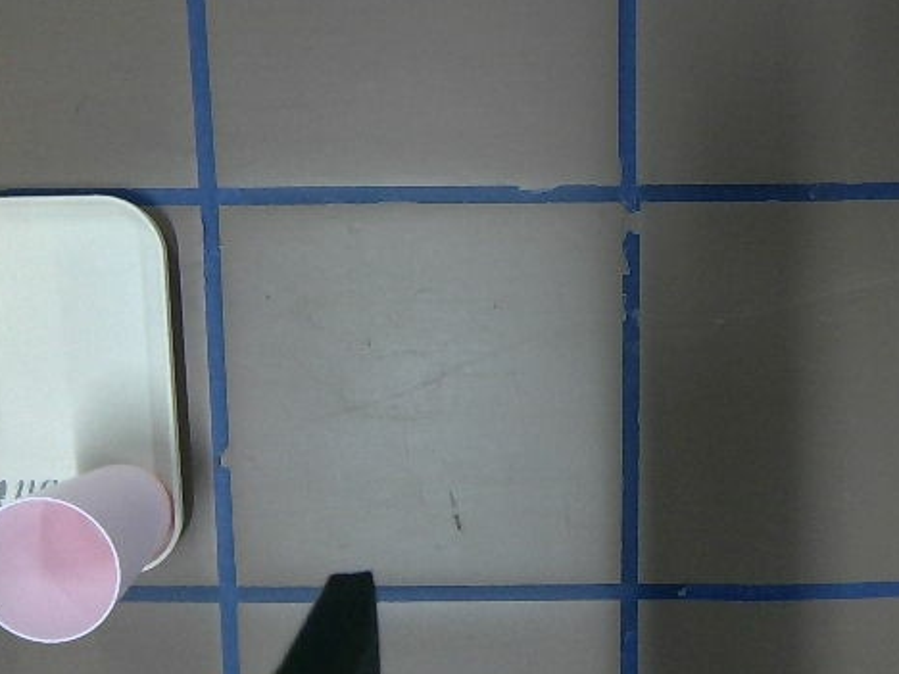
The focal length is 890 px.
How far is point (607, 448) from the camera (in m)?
0.527
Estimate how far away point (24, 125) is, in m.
0.505
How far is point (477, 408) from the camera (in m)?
0.525
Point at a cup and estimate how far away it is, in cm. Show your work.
Pixel: (56, 557)
Edges: (50, 489), (103, 618)
Size in the image = sqrt((103 - 50)**2 + (618 - 489)**2) = 139 px
Real size ~ 7.1 cm
Depth = focal length * real size / size in the image = 890 * 7.1 / 139 = 45.5 cm
